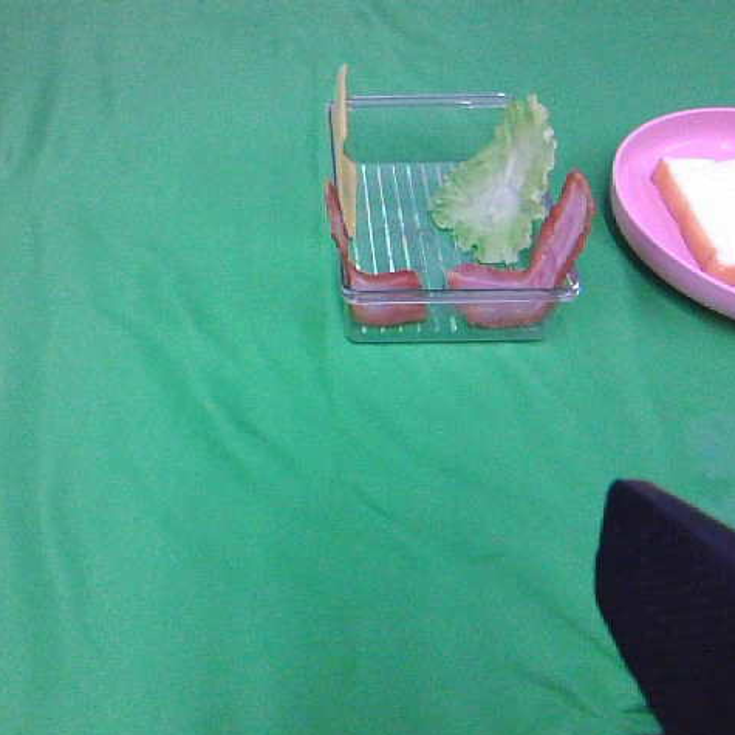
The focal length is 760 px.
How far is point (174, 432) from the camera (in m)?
0.420
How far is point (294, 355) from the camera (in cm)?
45.5
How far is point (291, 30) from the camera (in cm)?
69.2
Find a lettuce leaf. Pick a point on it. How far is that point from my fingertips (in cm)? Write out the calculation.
Where the fingertips would meet: at (290, 538), depth ≈ 12.1 cm
Lettuce leaf: at (491, 200), depth ≈ 52.2 cm
Forward = object depth - fingertip depth = 52.2 - 12.1 = 40.1 cm
Right of the fingertips ≈ 13.6 cm
Down from the fingertips ≈ -12.5 cm
Total distance = sqrt(forward^2 + right^2 + down^2) = sqrt(40.1^2 + 13.6^2 + (-12.5)^2) = 44.1 cm
